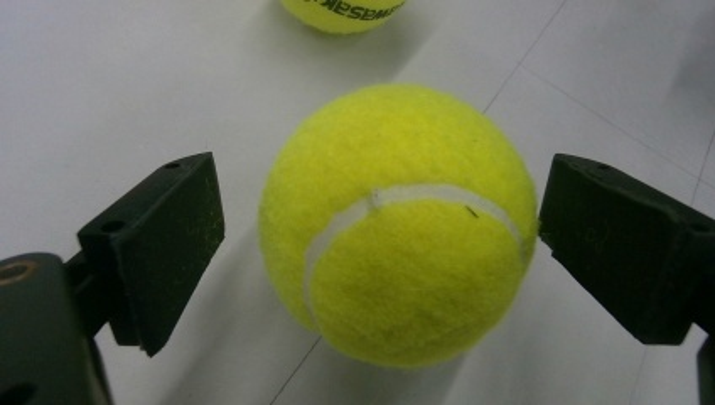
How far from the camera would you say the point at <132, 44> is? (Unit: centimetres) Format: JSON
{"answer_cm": 14.2}

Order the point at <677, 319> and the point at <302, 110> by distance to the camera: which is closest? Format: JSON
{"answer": "point at <677, 319>"}

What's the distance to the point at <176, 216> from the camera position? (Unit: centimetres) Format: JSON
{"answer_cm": 7.3}

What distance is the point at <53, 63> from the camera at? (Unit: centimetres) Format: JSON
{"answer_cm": 13.3}

